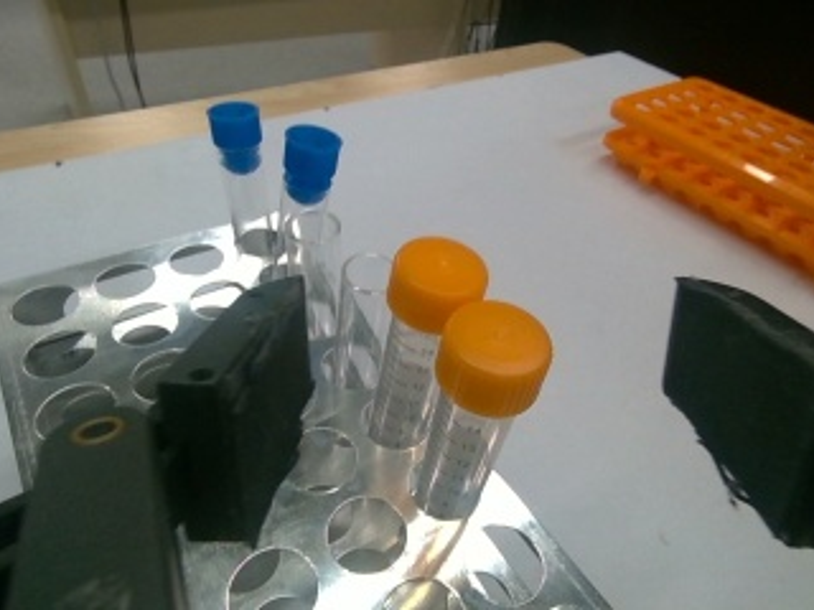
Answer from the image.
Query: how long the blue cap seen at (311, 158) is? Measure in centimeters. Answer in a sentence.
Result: The physical length of the blue cap seen at (311, 158) comes to roughly 2.2 cm.
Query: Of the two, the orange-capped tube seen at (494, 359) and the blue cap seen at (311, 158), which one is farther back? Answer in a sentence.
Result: Between the orange-capped tube seen at (494, 359) and the blue cap seen at (311, 158), the one lying at greater depth is the blue cap.
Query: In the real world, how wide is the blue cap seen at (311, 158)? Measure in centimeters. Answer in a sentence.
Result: For the blue cap seen at (311, 158), the width is 1.4 cm.
